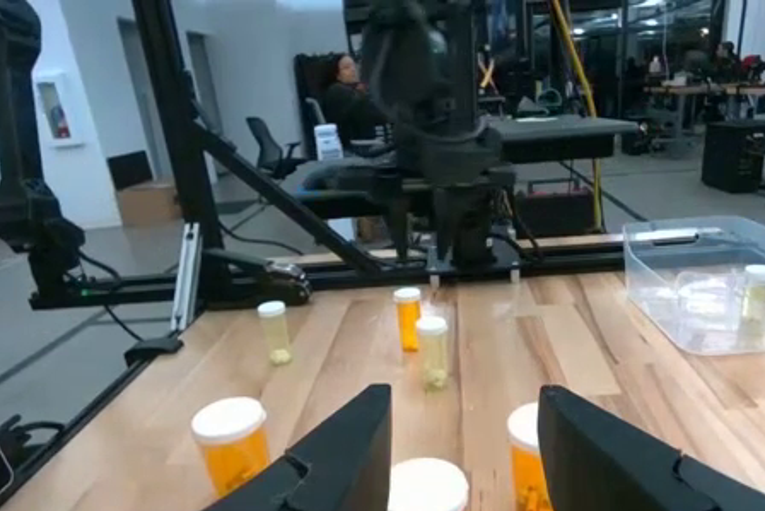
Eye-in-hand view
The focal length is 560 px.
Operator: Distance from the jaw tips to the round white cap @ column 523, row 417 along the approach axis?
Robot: About 17.8 centimetres along the axis.
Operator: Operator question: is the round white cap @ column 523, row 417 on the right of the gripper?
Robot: yes
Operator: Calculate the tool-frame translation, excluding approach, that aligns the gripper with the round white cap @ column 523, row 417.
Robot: Go 4.7 centimetres to the right and 11.2 centimetres down.
